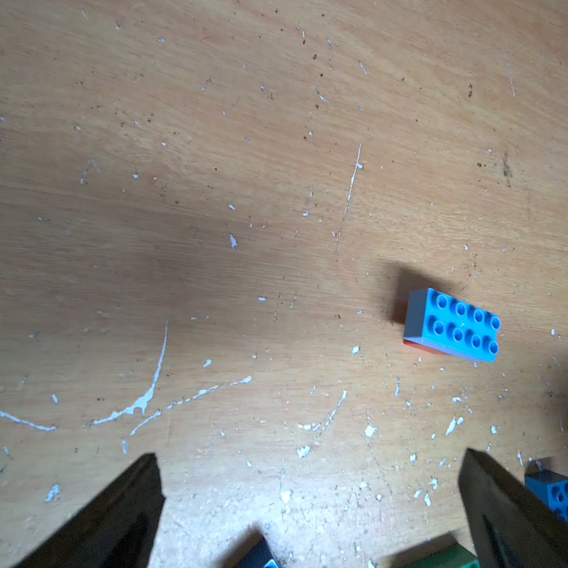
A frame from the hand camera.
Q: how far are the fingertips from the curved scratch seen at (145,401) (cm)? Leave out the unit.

11.9

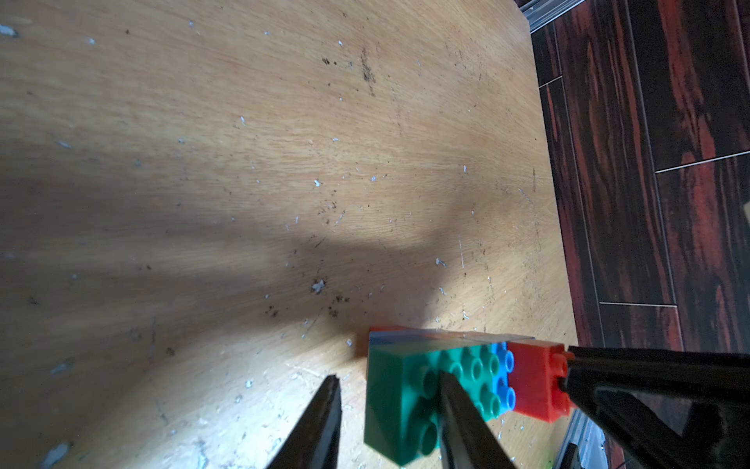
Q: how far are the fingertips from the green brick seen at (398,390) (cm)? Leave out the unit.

1.4

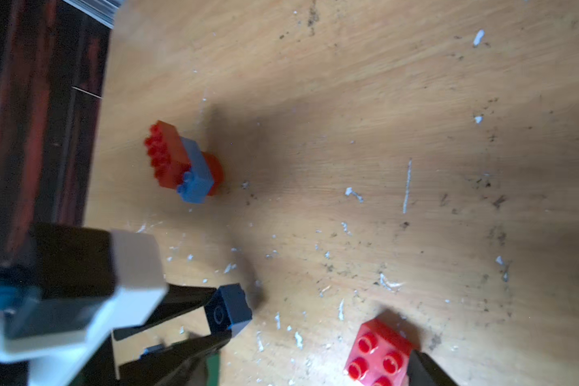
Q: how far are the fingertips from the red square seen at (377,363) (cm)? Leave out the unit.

7.5

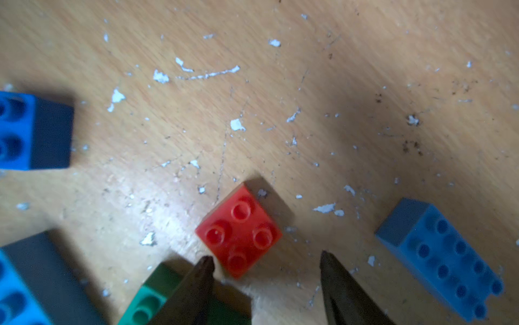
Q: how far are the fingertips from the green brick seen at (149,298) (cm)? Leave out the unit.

5.6

